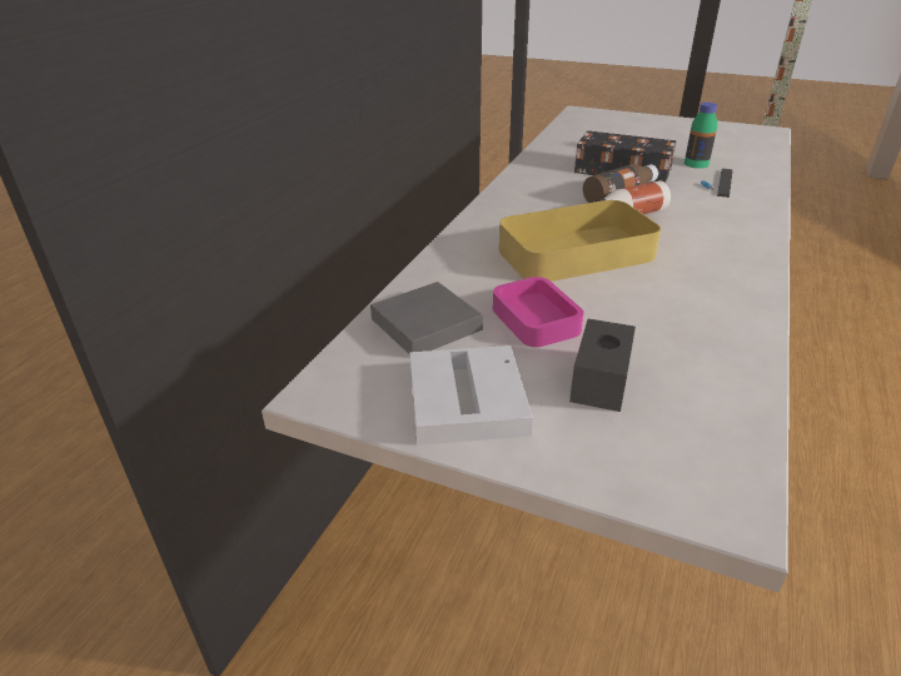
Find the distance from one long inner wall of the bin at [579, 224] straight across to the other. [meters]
0.126
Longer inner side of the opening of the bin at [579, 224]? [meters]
0.214
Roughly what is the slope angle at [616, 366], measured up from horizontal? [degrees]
1
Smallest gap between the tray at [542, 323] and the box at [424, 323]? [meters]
0.032
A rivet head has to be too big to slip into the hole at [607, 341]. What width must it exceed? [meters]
0.027
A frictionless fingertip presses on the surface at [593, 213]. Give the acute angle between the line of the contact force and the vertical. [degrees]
90
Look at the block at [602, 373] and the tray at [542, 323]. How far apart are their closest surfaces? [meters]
0.031
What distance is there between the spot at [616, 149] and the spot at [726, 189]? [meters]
0.210
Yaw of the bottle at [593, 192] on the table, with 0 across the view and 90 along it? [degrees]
34
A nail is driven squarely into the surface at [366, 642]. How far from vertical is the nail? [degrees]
0
